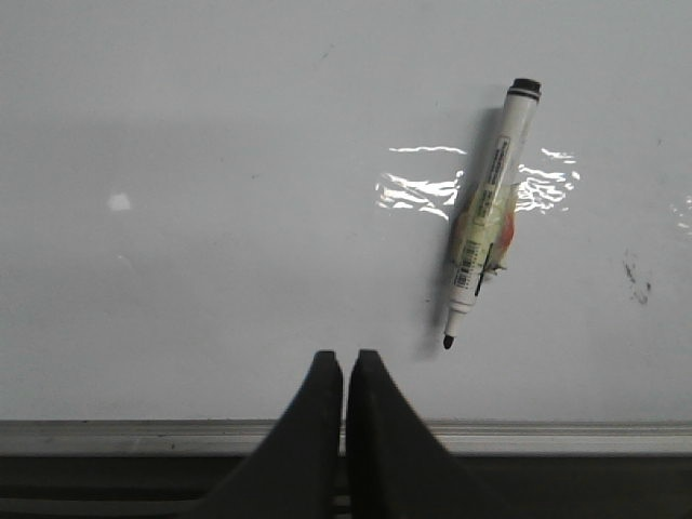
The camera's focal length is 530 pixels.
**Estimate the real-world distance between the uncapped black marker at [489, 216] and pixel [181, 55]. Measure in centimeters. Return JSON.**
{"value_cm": 16.9}

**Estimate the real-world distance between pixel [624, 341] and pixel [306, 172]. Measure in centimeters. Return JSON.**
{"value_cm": 19.2}

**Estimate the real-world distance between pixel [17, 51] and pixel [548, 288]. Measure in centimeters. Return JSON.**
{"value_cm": 29.1}

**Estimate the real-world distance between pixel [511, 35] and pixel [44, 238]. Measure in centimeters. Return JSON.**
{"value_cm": 25.5}

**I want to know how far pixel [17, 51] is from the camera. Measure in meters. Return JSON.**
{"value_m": 0.260}

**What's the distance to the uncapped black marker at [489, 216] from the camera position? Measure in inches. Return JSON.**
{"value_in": 9.9}

